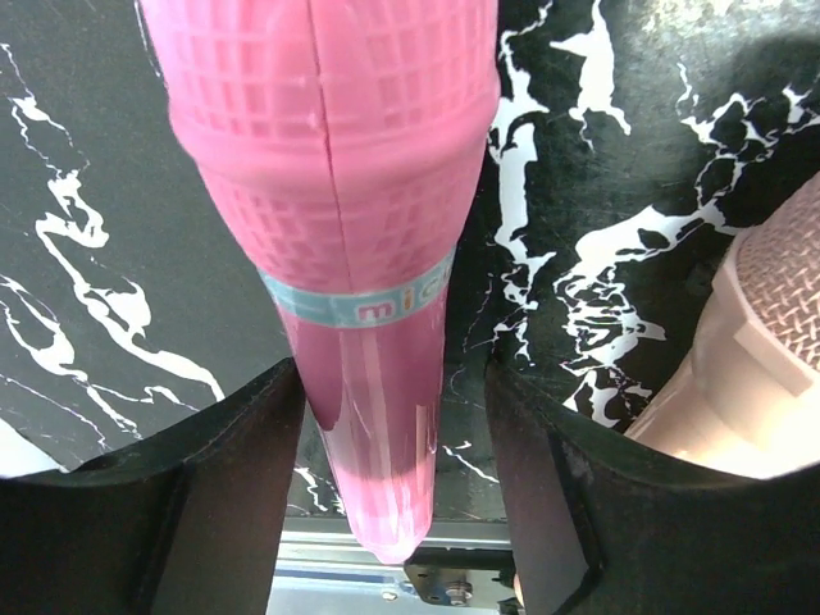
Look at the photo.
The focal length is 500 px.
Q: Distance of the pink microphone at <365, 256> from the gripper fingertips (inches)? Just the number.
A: 3
